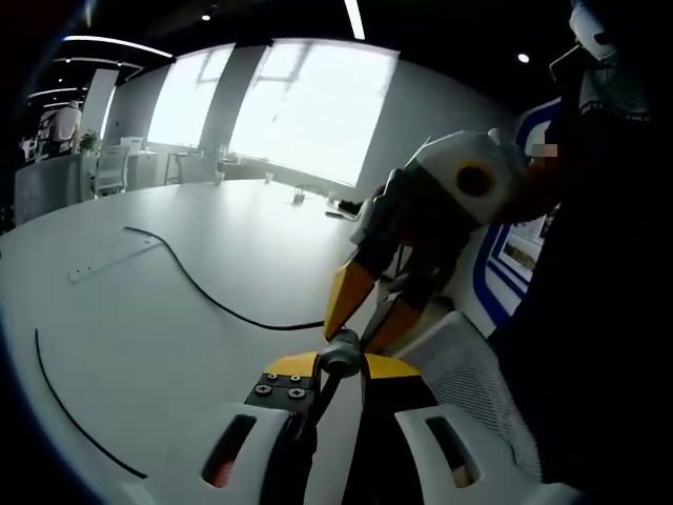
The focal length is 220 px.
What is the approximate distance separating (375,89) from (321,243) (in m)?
2.34

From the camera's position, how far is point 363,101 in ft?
7.13

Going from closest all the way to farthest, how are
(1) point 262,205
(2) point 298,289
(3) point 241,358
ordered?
(3) point 241,358, (2) point 298,289, (1) point 262,205

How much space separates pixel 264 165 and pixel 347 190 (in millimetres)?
1173

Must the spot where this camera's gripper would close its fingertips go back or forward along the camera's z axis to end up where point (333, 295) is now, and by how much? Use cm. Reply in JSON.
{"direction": "forward", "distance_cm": 1.9}

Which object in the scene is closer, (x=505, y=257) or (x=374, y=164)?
(x=505, y=257)

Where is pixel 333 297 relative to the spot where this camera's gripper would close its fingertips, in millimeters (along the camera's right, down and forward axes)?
(-7, -33, 18)

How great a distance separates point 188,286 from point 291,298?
22.1 centimetres

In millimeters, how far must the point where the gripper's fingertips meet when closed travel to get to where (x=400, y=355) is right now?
260

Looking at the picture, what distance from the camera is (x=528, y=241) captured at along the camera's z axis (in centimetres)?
130.2

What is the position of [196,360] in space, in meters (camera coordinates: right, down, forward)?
(-0.202, 0.148, 0.238)

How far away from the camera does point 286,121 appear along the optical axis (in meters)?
2.46

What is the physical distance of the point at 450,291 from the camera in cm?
252.0

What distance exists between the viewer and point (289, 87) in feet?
7.58

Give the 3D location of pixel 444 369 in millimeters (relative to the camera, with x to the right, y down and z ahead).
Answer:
(145, 160, 255)

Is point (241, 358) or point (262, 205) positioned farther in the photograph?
point (262, 205)

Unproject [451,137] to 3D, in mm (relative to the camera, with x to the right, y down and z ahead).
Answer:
(72, -76, 116)

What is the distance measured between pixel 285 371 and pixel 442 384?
0.830 ft

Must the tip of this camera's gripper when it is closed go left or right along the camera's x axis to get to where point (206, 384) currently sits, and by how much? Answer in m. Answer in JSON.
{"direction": "left", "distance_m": 0.176}

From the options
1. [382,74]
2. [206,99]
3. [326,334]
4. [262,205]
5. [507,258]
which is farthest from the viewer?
[206,99]

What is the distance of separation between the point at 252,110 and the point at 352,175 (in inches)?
70.38

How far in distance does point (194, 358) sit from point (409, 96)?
277.3 cm

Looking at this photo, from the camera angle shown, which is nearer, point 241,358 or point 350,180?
point 241,358

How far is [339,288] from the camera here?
132mm

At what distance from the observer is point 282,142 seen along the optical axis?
2563mm

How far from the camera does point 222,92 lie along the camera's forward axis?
2.46 m

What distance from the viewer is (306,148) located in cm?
251.7
